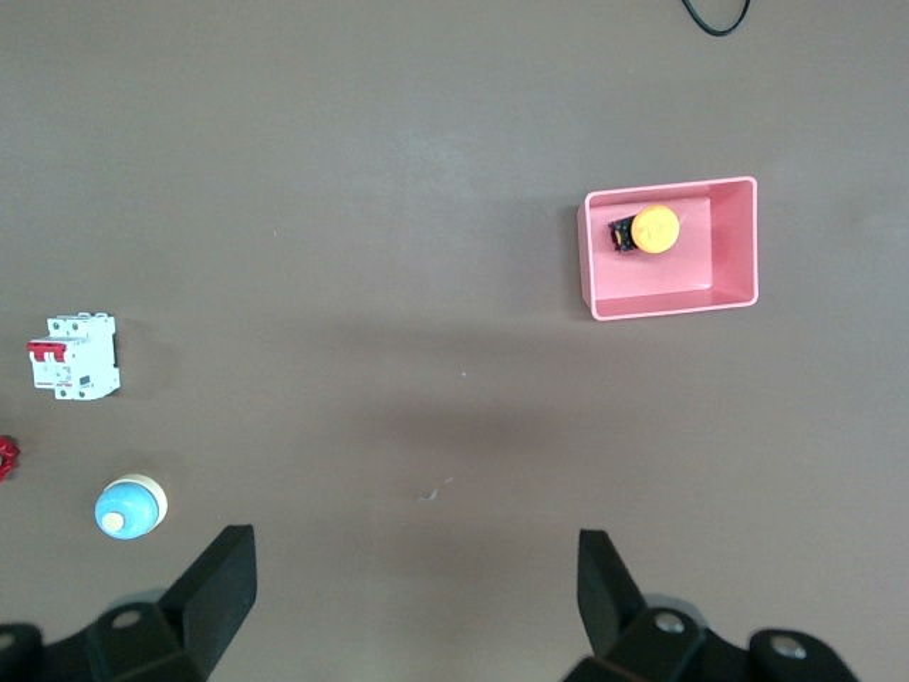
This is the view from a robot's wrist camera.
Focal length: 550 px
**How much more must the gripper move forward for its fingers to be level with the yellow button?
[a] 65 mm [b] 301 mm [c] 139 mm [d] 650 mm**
[b]

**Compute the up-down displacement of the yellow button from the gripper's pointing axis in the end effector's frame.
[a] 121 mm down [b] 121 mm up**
[b]

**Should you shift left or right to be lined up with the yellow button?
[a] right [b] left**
[a]

